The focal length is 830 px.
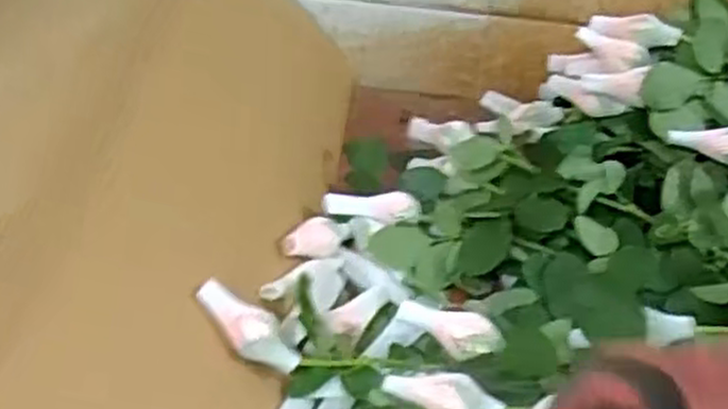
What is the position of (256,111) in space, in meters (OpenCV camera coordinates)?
(-0.095, -0.083, 0.733)

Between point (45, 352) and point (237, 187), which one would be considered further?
point (237, 187)

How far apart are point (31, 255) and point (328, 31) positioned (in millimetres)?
411

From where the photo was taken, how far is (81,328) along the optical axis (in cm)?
54.7

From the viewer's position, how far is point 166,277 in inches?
23.65

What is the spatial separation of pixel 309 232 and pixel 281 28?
0.24 metres

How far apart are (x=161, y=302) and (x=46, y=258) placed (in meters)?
0.08

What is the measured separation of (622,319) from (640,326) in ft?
0.04

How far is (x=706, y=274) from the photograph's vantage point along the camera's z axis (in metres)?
0.66

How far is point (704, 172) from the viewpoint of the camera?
0.73 metres

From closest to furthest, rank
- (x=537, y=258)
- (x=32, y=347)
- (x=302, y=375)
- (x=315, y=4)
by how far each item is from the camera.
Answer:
(x=32, y=347)
(x=302, y=375)
(x=537, y=258)
(x=315, y=4)

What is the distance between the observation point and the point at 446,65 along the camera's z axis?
88.2 centimetres

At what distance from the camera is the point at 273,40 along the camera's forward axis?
785 mm

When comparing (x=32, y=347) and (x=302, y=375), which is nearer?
(x=32, y=347)

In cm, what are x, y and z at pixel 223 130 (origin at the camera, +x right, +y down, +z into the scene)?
(-12.0, -6.4, 70.8)

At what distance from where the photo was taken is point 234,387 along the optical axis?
1.898 ft

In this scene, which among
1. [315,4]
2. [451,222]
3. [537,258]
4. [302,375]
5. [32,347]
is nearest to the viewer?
[32,347]

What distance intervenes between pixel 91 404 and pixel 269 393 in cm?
12.4

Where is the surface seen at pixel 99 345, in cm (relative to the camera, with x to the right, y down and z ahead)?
(-17.6, 9.4, 54.7)

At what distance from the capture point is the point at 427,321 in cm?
59.9

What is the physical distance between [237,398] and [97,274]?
0.427 feet

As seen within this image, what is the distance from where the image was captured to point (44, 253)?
1.837 feet

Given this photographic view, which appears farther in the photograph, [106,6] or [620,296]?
[106,6]
